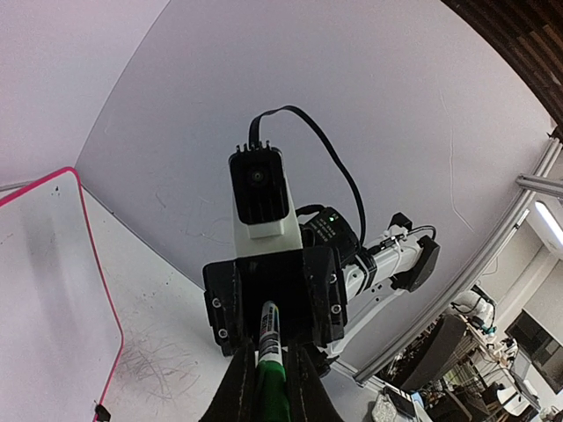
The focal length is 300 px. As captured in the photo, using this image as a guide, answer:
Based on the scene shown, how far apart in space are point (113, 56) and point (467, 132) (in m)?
0.899

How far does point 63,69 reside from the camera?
0.503 m

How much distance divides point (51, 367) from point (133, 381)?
199 millimetres

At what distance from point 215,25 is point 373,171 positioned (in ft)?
1.732

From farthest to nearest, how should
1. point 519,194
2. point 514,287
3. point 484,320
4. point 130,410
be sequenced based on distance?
1. point 514,287
2. point 484,320
3. point 519,194
4. point 130,410

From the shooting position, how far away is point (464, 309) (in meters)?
1.645

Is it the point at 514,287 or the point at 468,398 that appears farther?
the point at 514,287

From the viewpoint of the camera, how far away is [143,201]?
2.467 ft

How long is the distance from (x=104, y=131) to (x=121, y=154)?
9.5 centimetres

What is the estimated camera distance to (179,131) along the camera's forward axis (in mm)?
709

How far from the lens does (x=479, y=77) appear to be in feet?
1.877

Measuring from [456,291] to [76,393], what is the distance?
32.38 inches

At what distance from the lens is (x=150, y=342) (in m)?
0.488

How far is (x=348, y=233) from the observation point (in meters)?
0.290

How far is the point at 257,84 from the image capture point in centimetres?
66.1

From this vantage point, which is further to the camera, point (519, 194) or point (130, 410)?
point (519, 194)

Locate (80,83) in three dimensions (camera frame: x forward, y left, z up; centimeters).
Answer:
(58.1, 47.0, 29.7)

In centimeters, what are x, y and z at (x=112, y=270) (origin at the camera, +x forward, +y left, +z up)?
(57.3, 34.9, -14.0)

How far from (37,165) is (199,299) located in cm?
54.9

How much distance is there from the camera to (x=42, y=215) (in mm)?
252

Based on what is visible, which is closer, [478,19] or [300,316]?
[300,316]

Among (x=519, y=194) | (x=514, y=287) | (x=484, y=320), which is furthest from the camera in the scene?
(x=514, y=287)

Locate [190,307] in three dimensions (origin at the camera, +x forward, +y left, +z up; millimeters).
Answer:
(646, 193, -234)
